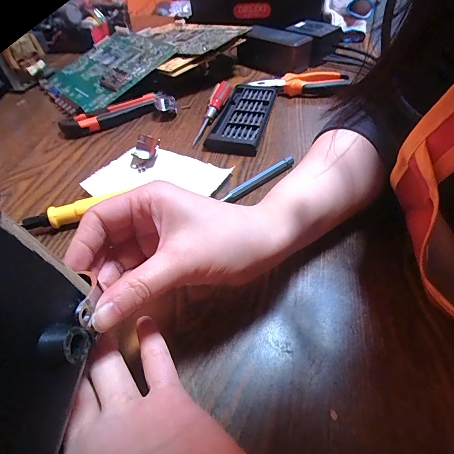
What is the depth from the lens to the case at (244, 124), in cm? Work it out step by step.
Edge pixels: (252, 85), (226, 153)
Actual size across the view ≈ 9.9 cm
Size in pixels = √((252 − 226)² + (153 − 85)²) = 73 px
Focal length ≈ 300 px
Distance = focal length × actual size / size in pixels = 300 × 9.9 / 73 = 40.7 cm
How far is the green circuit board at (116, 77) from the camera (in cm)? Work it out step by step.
Edge pixels: (65, 112), (169, 44)
Actual size across the view ≈ 22.0 cm
Size in pixels = √((169 − 65)² + (112 − 44)²) = 124 px
Distance = focal length × actual size / size in pixels = 300 × 22.0 / 124 = 53.2 cm
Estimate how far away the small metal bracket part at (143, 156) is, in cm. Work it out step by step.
Edge pixels: (150, 135), (139, 172)
Actual size across the view ≈ 4.5 cm
Size in pixels = √((150 − 139)² + (172 − 135)²) = 39 px
Distance = focal length × actual size / size in pixels = 300 × 4.5 / 39 = 34.6 cm
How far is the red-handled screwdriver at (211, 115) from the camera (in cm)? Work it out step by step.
Edge pixels: (227, 81), (193, 146)
Actual size across the view ≈ 10.3 cm
Size in pixels = √((227 − 193)² + (146 − 81)²) = 73 px
Distance = focal length × actual size / size in pixels = 300 × 10.3 / 73 = 42.3 cm
